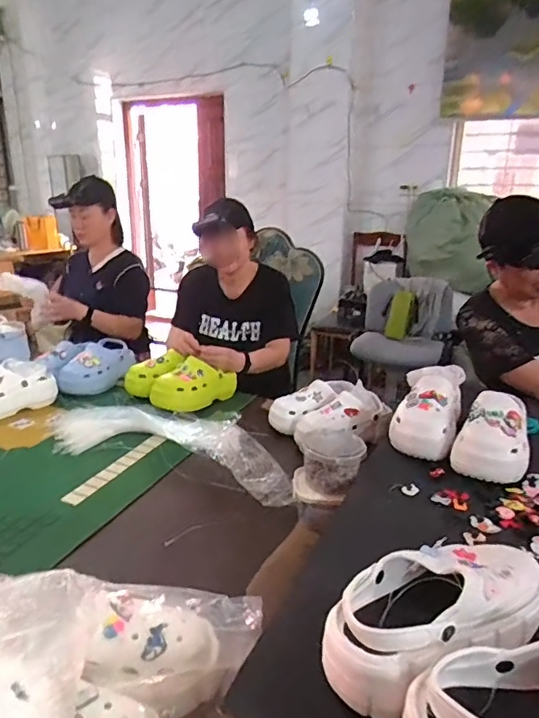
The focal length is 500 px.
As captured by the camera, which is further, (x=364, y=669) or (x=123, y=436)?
(x=123, y=436)

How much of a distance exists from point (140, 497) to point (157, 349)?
4.223 feet

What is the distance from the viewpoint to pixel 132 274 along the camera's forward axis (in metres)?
1.93

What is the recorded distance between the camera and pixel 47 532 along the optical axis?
846mm

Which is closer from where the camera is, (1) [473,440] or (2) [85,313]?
(1) [473,440]

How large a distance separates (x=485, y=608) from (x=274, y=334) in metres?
1.25

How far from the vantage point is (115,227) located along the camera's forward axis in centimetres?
188.5

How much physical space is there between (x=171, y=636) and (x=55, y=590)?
0.538 feet

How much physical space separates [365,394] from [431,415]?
0.968 feet

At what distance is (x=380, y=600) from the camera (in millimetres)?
500

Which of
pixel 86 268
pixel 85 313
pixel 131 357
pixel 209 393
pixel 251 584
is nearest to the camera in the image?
pixel 251 584

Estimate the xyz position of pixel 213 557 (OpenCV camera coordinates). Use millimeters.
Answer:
(-91, 321, 811)

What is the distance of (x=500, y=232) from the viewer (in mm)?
1129

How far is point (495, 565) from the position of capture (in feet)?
1.70

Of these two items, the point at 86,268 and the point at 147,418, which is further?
the point at 86,268

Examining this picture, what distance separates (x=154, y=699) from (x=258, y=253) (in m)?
1.67

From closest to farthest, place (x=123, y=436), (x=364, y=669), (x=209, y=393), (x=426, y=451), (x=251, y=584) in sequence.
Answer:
1. (x=364, y=669)
2. (x=251, y=584)
3. (x=426, y=451)
4. (x=123, y=436)
5. (x=209, y=393)

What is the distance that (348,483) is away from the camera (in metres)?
0.84

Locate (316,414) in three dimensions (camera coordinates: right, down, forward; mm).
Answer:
(105, 123, 1114)

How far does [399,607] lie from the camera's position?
469 millimetres

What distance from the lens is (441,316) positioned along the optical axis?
2.63 metres

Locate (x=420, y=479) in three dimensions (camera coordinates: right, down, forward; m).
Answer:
(0.249, 0.198, 0.824)

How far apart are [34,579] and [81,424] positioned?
0.73 meters
